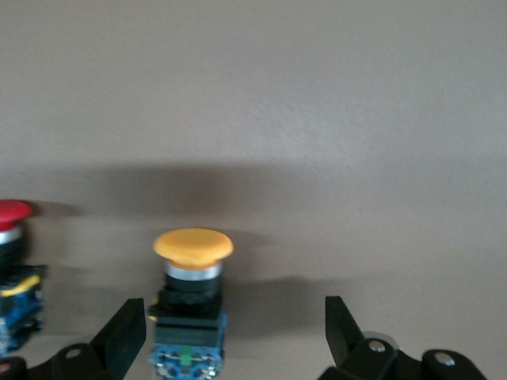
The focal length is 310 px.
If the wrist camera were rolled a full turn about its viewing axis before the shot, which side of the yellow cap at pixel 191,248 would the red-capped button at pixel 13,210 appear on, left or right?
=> left
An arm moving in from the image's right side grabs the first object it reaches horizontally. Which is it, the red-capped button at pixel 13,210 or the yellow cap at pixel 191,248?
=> the yellow cap
